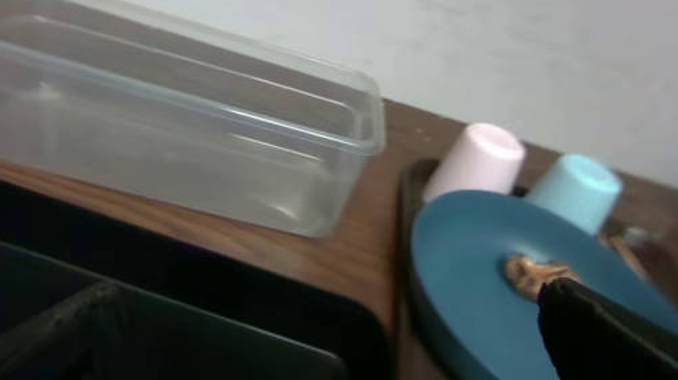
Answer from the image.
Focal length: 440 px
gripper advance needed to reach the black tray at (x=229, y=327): 11.7 cm
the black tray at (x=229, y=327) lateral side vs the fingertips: left
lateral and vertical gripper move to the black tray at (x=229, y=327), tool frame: left: 6.1 cm and down: 13.9 cm
